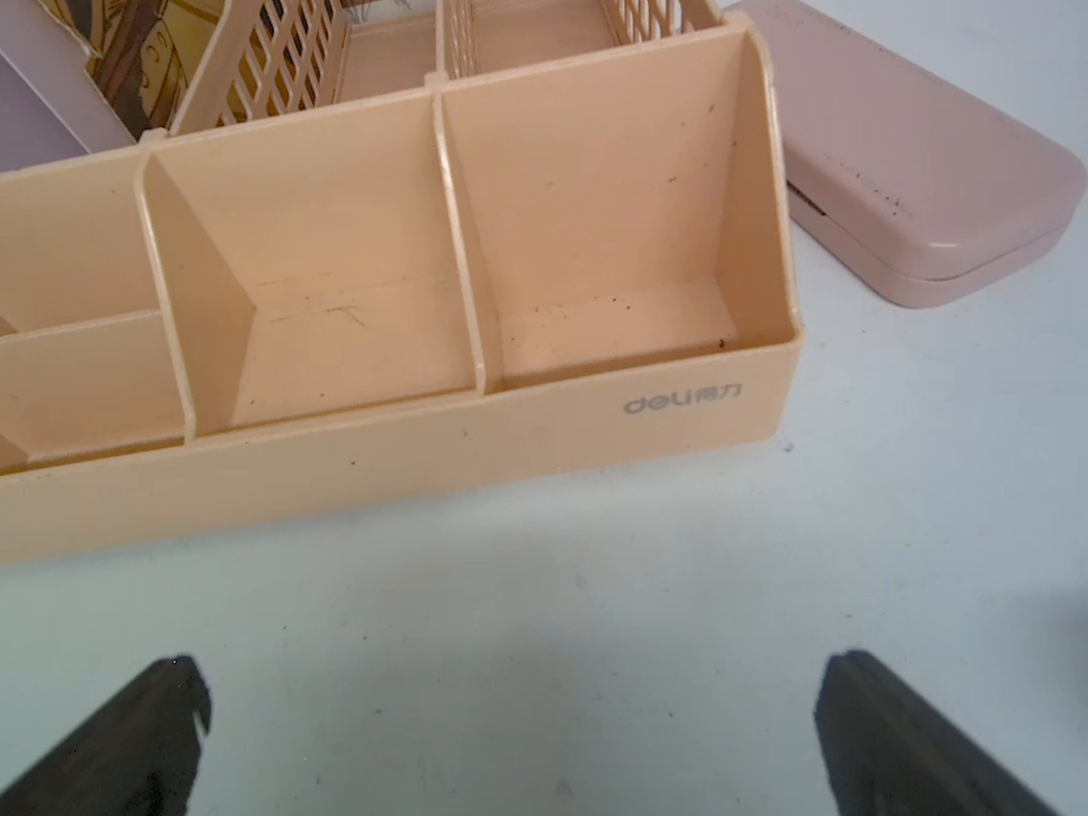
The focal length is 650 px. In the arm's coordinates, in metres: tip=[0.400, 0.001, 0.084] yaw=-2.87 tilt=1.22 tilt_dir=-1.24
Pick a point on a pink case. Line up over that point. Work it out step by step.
Pink case: pixel (938, 196)
Going straight down, the gripper lands at: (567, 782)
Offset right in the image ≈ 0.131 m
Offset up in the image ≈ 0.139 m
Image right, in the arm's axes = (cos(yaw), sin(yaw)) = (cos(-2.87), sin(-2.87)) = (-0.963, -0.268)
Image up, in the arm's axes = (-sin(yaw), cos(yaw)) = (0.268, -0.963)
Move = offset right · image right + offset up · image up = 0.131 · (-0.963, -0.268) + 0.139 · (0.268, -0.963) = (-0.089, -0.169) m
Goal = tip + move = (0.400, 0.001) + (-0.089, -0.169) = (0.311, -0.168) m
Length of the move = √((-0.089)² + (-0.169)²) = 0.191 m
Lined up already (within 0.02 m)? 0.191 ≥ 0.02, so no
